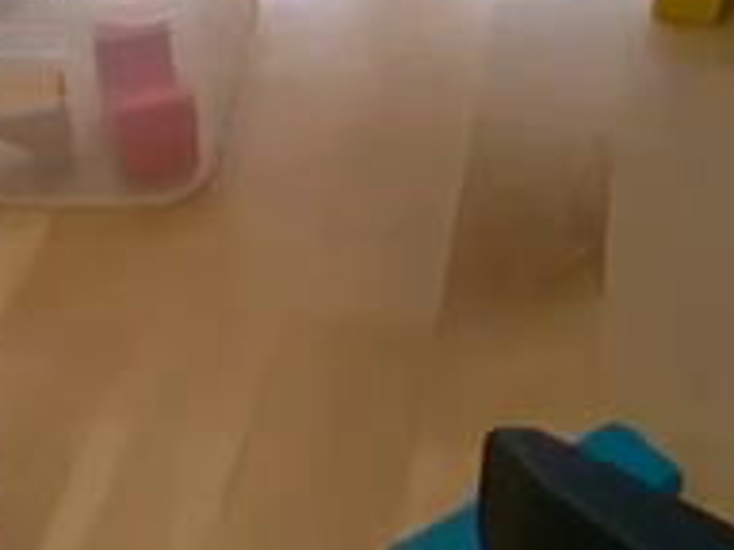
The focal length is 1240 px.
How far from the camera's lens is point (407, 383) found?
1.249ft

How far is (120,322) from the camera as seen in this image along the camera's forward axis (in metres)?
0.400

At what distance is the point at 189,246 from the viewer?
1.408ft

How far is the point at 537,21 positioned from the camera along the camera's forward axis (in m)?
0.537

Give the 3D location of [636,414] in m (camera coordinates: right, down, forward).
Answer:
(0.072, 0.039, 0.373)

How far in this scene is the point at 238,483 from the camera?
0.351 metres

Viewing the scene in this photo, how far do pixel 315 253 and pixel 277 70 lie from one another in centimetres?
11.8

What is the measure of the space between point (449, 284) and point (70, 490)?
0.141 m

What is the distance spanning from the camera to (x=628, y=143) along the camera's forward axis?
0.472 m

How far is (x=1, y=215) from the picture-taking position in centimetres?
44.3

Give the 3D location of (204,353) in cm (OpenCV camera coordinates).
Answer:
(-5.2, 2.5, 39.0)

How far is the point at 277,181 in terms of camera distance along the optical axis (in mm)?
457

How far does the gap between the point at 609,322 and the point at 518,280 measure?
0.032m

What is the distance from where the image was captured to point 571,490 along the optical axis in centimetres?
9.5

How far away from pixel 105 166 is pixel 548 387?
0.173m

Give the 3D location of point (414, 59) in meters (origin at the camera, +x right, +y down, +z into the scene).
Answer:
(0.016, -0.087, 0.519)
